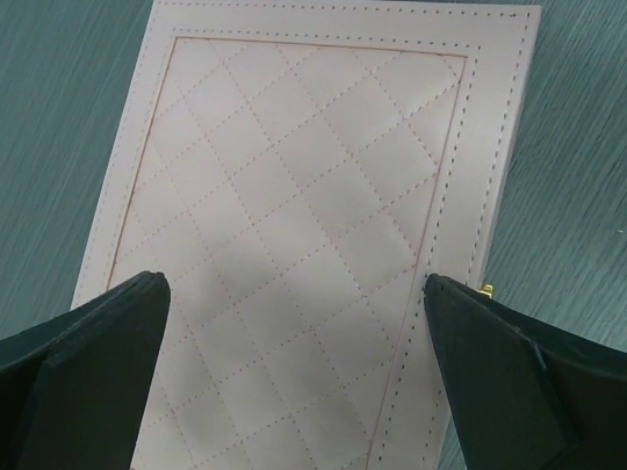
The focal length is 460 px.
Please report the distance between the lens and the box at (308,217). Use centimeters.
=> About 16.8 centimeters
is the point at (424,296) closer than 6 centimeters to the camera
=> Nope
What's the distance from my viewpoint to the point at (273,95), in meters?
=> About 0.179 meters
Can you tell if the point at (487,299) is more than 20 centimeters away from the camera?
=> Nope
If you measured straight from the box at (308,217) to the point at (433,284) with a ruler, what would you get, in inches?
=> About 2.0 inches
